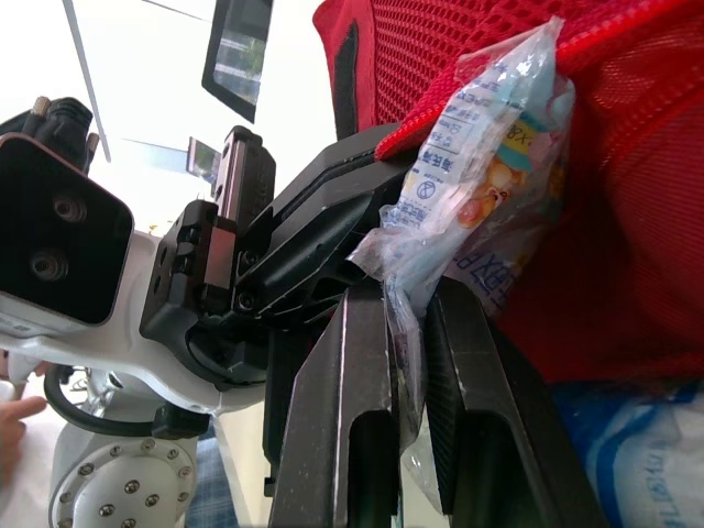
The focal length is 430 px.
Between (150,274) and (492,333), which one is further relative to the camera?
(150,274)

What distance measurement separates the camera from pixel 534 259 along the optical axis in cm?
10.4

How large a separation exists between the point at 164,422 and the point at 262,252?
8.2cm

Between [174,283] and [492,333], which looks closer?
[492,333]

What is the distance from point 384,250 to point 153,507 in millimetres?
190

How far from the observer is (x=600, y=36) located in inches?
2.56

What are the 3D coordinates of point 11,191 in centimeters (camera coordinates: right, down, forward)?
(-7.7, -1.7, 9.6)

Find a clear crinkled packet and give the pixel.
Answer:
(484, 165)

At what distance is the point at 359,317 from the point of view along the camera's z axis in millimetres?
69

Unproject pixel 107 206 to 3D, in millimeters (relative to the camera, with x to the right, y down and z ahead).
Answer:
(-66, -16, 115)

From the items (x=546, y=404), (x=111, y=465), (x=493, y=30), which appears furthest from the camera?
(x=111, y=465)

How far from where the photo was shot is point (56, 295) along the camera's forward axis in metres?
0.103

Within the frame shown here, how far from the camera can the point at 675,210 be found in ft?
0.223

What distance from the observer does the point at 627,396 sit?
8.1cm

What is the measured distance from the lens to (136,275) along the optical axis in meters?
0.128

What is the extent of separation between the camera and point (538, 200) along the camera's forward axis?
8.2 centimetres

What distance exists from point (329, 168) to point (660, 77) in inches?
2.46
